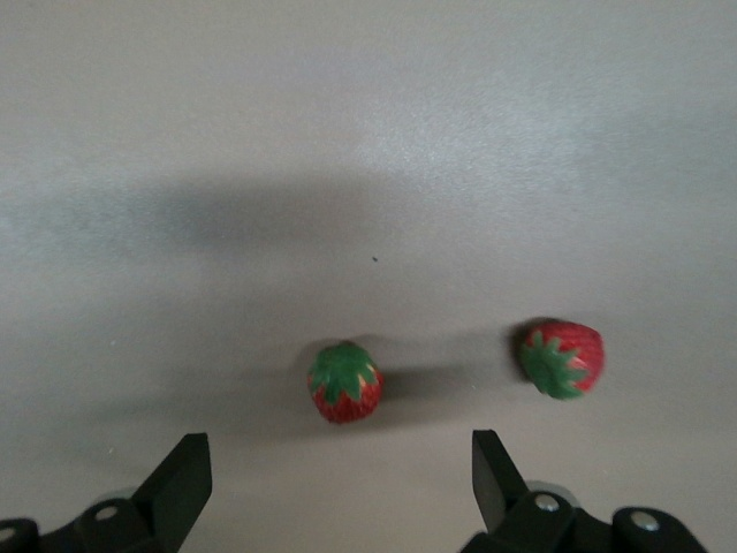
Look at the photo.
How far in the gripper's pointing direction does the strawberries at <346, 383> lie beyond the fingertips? 14 mm more.
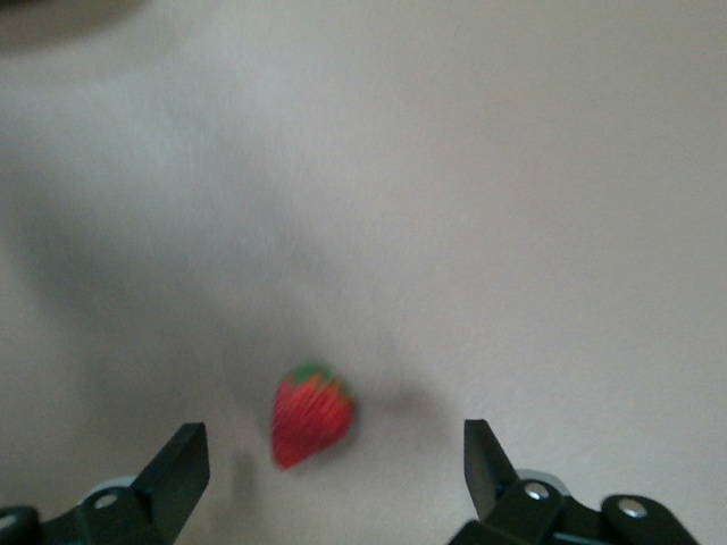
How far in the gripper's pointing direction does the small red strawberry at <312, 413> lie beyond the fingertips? 11 mm more.
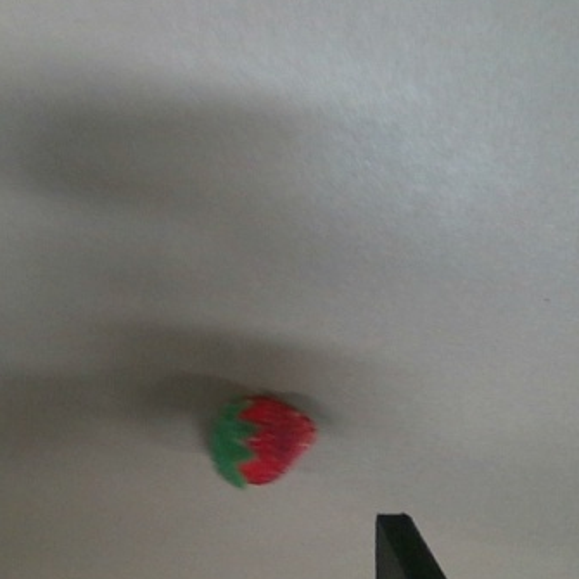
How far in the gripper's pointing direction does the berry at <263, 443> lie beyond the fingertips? 56 mm more.
